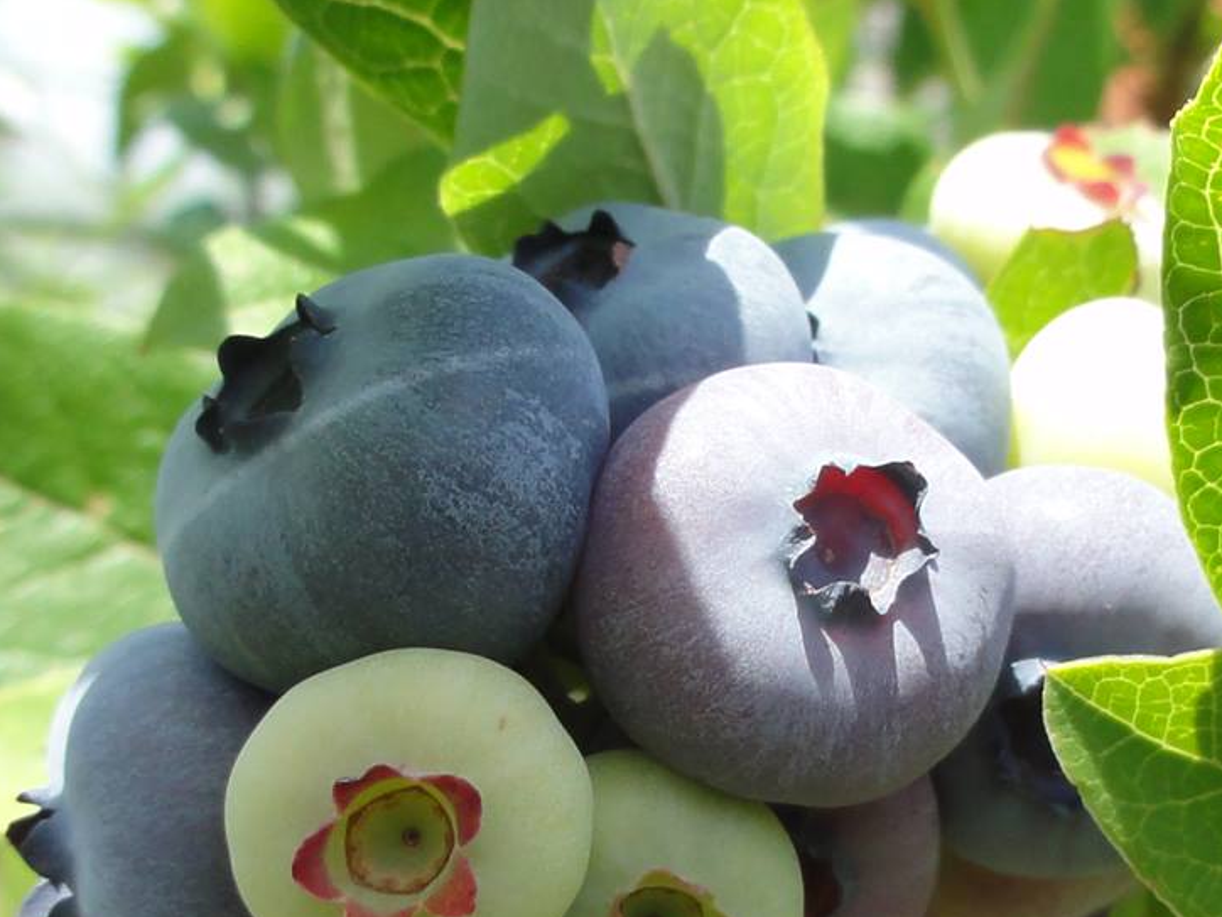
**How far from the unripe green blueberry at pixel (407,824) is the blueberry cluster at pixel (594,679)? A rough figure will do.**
10mm

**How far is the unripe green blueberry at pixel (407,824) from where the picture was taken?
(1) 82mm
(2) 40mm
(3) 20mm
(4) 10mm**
1

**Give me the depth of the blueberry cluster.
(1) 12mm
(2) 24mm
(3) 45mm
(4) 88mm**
4

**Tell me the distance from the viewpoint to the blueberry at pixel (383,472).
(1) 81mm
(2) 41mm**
1

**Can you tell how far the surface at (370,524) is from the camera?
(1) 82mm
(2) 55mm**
1

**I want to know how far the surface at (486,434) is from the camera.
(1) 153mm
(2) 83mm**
2

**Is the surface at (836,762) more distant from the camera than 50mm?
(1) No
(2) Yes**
2

